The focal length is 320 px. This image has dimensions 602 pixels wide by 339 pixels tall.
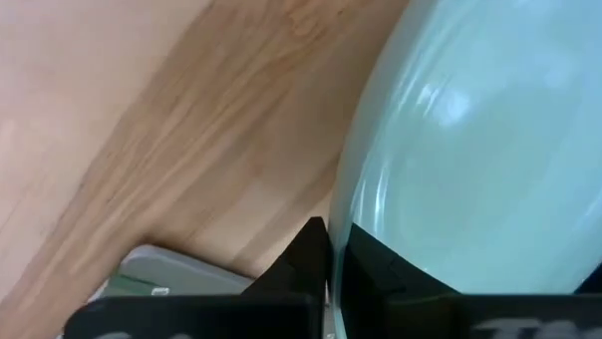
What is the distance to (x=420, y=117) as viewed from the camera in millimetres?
131

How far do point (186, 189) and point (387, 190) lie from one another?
96 mm

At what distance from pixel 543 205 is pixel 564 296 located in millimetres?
170

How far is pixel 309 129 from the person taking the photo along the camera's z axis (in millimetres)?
171

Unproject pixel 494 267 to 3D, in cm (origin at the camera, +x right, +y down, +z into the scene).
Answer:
(10.8, 5.5, 17.8)

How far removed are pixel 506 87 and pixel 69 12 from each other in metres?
0.170

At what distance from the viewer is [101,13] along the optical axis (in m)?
0.113

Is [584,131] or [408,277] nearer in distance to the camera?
[408,277]

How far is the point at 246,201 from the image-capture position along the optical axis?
178mm

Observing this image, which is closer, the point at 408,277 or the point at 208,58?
the point at 408,277

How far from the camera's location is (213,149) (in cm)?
15.5

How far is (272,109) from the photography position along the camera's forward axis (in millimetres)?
158

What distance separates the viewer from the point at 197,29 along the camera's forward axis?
0.128 m

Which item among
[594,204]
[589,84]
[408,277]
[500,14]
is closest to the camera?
[408,277]

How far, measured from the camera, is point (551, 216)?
17.6 centimetres

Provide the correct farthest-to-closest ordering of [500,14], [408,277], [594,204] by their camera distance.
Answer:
[594,204], [500,14], [408,277]

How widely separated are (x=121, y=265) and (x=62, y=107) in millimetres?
80

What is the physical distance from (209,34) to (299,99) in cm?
5.1

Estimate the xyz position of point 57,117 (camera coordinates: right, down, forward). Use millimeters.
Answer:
(-94, -20, 123)

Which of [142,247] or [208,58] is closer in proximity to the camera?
[208,58]

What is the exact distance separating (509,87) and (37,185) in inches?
7.99

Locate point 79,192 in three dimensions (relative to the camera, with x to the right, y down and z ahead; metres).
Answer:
(-0.098, 0.010, 0.140)

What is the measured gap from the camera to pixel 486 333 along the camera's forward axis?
0.036 meters
